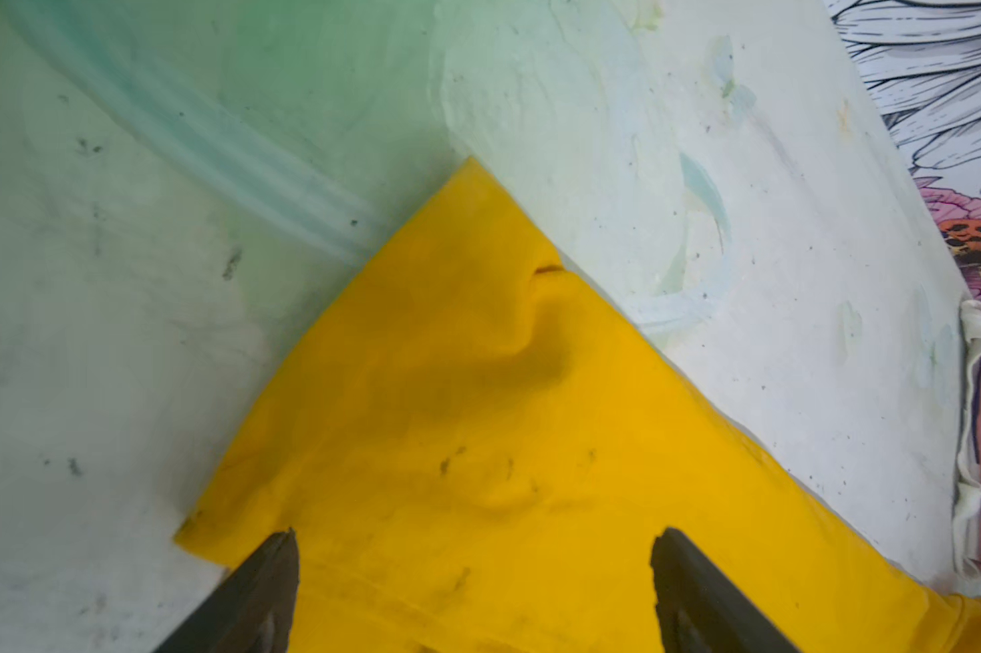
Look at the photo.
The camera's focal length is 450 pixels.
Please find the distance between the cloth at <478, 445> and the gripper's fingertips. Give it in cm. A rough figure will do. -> 5
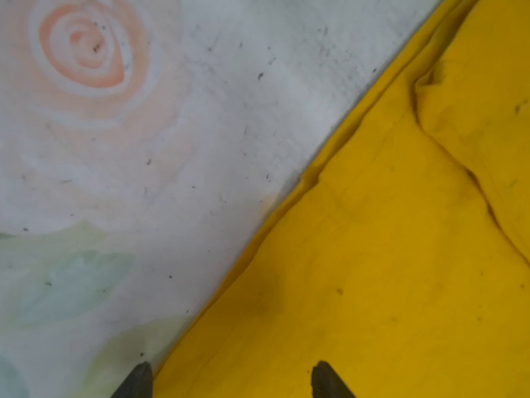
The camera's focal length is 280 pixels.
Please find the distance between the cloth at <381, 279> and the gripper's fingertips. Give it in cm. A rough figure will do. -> 8
